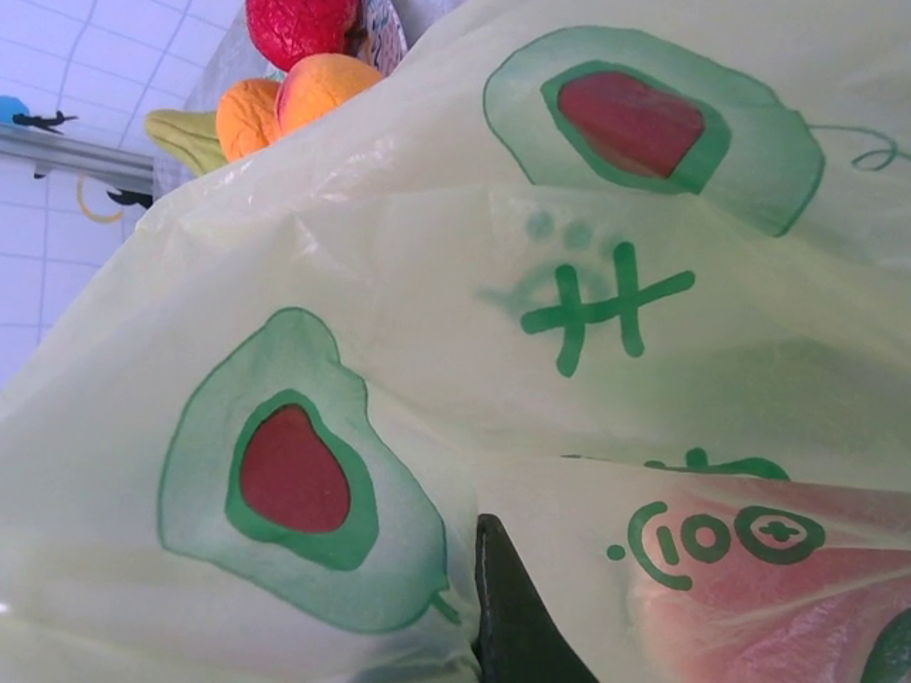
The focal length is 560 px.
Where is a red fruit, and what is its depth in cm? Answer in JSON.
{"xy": [289, 29], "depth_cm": 30.7}
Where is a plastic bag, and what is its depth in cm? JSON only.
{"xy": [463, 283], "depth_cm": 16.8}
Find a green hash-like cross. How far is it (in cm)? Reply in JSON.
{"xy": [571, 313], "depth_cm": 16.5}
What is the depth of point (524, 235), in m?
0.17
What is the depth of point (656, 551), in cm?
17.1
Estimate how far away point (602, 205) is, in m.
0.16
